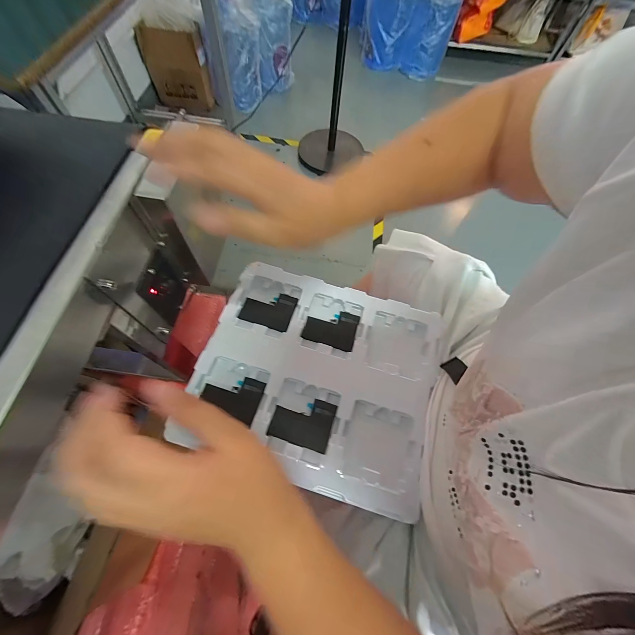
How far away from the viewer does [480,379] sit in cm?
24.6

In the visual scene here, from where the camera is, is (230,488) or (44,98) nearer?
(230,488)

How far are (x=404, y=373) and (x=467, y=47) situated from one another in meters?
2.690

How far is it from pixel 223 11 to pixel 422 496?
71.52 inches

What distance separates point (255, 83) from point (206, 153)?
1771mm

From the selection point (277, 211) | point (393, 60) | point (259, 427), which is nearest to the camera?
point (277, 211)

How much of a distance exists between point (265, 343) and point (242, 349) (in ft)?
0.109

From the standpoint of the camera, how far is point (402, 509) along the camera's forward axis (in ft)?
1.068

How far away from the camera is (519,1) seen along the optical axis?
1.806 metres

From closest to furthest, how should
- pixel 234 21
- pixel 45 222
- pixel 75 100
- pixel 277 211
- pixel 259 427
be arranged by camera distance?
pixel 277 211 → pixel 259 427 → pixel 45 222 → pixel 75 100 → pixel 234 21

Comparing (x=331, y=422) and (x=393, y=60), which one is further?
(x=393, y=60)

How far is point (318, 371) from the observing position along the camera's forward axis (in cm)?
39.1

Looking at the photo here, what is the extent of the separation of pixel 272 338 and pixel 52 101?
0.557 meters

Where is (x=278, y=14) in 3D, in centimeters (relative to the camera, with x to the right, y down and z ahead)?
(-19.1, -148.5, 139.0)

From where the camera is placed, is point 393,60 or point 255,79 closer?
point 255,79

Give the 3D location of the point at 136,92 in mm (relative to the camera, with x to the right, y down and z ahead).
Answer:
(-944, -1174, 1481)

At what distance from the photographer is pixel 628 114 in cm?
14.8

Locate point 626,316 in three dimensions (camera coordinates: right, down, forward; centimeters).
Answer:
(15.8, -0.1, 14.5)

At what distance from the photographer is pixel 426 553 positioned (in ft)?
1.109

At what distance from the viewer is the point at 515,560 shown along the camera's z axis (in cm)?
15.7

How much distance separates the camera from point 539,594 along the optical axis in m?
0.140

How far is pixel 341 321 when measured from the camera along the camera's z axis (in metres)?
0.432

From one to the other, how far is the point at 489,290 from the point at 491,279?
3.9cm
